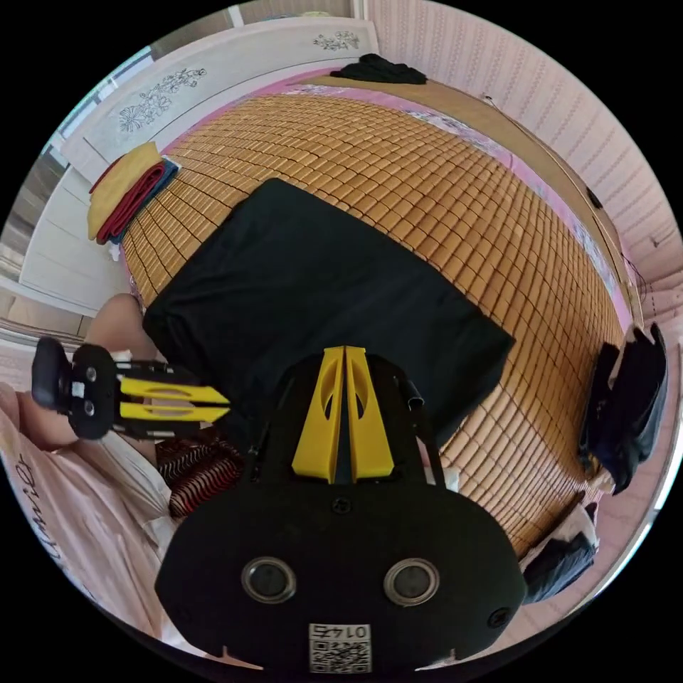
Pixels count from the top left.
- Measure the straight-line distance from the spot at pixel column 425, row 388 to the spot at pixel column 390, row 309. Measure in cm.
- 9.3cm
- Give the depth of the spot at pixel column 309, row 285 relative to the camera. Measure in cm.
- 21.8cm
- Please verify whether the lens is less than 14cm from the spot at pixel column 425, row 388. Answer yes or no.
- No
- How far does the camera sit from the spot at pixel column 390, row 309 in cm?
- 21.2cm
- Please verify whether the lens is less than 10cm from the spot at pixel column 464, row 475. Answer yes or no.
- No
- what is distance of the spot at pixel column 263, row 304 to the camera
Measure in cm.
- 21.8cm
